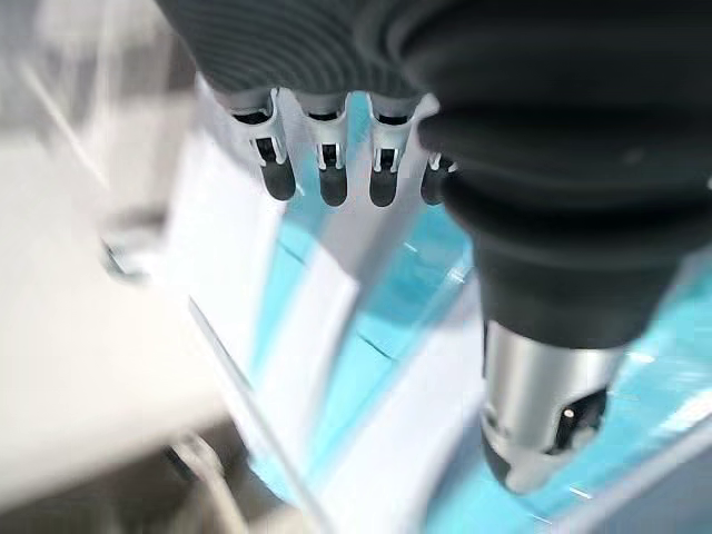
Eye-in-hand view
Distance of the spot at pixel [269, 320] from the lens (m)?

0.263

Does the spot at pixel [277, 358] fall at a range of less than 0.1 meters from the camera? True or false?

False.

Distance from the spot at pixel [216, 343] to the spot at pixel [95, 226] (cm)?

35.6

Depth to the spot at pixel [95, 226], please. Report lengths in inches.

20.4

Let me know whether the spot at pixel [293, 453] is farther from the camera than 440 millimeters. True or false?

False.

